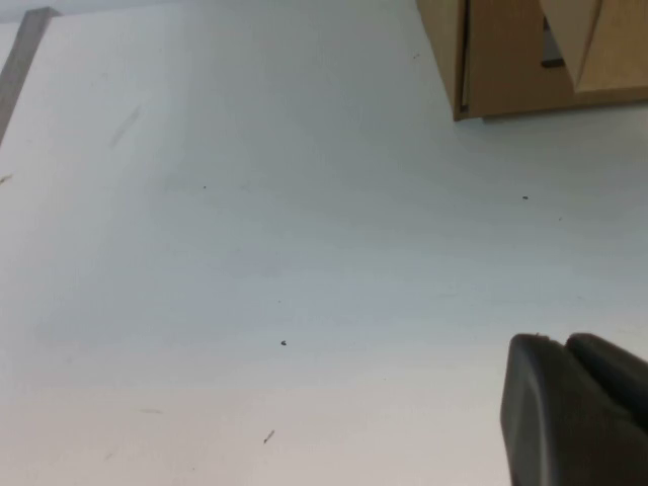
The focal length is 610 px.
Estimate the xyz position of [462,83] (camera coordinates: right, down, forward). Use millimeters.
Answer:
(96, -111, 417)

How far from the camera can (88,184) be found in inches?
16.89

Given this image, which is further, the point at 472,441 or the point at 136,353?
the point at 136,353

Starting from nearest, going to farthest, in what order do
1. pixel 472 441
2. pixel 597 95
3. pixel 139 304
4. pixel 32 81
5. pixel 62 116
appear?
pixel 472 441 < pixel 139 304 < pixel 597 95 < pixel 62 116 < pixel 32 81

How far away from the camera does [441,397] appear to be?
10.50 inches

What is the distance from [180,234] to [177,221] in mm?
14

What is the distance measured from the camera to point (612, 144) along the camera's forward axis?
1.275 feet

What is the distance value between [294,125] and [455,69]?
0.121m

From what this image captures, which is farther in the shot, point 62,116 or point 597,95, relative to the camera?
point 62,116

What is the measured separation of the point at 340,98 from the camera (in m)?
0.478

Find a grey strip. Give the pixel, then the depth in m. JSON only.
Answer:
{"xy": [20, 66], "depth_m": 0.606}

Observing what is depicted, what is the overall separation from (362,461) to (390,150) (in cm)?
22.7

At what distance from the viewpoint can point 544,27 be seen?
38.3 cm

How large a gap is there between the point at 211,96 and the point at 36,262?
206 mm

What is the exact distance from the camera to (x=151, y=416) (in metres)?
0.279

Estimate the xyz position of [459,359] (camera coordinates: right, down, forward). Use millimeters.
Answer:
(63, 50, 280)

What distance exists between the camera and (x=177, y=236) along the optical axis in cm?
37.3

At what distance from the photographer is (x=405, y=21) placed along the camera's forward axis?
57.1 centimetres
